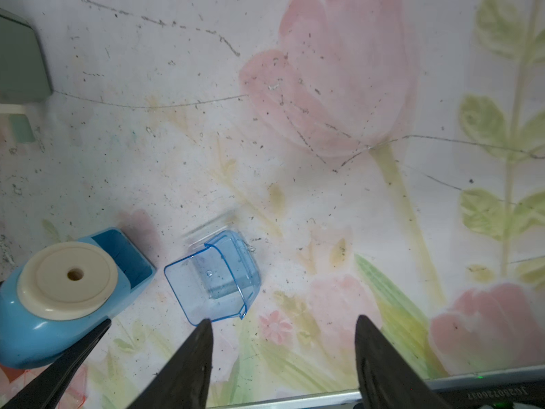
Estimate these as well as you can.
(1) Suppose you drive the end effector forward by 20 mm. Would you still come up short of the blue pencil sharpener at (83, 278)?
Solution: yes
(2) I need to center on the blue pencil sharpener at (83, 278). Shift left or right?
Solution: left
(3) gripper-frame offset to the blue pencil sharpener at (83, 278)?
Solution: 131 mm to the left; 23 mm down; 49 mm forward
